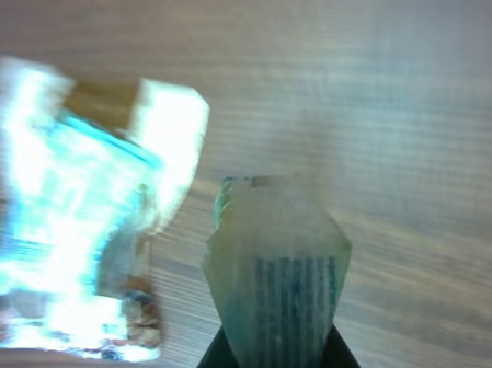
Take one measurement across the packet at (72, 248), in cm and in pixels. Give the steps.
True size ≈ 21.5 cm
Opposite edges: (56, 349), (99, 83)
Size in the image = √((99 - 56)² + (349 - 83)²) = 269 px
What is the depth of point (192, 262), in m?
0.295
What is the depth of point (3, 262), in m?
0.239
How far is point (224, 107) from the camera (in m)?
0.280
